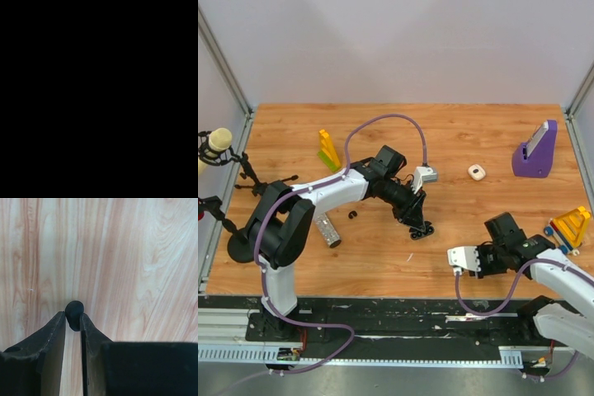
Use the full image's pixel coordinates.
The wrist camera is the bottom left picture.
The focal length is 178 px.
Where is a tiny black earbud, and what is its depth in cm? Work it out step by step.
Pixel: (74, 313)
Edges: (70, 327), (76, 300)
Span in the image = √((76 − 70)² + (327 − 300)²) = 28 px
Physical span ≈ 2.5 cm
Distance from the camera = focal length × physical span ÷ span in the image = 178 × 2.5 ÷ 28 = 15.9 cm
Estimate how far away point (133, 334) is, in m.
0.197
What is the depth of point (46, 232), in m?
0.123
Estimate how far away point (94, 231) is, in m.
0.132
